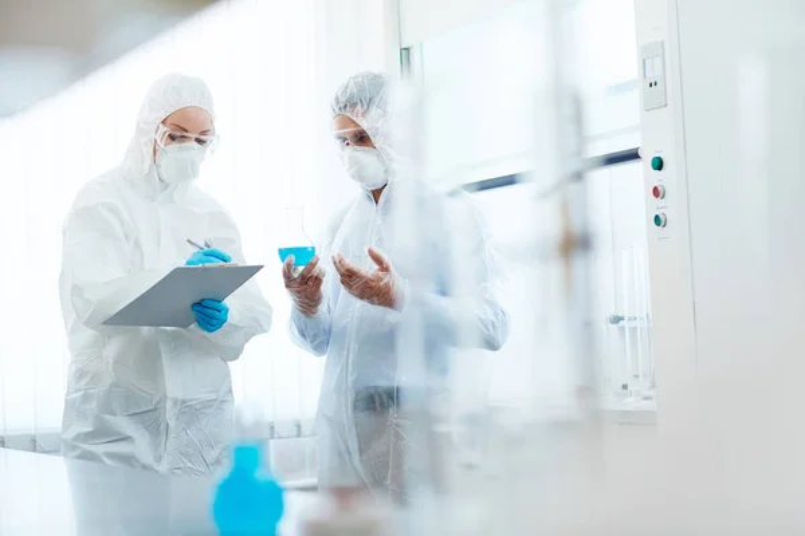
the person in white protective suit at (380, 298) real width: 0.4 m
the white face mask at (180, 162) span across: 0.1 m
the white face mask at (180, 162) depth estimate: 3.1 m
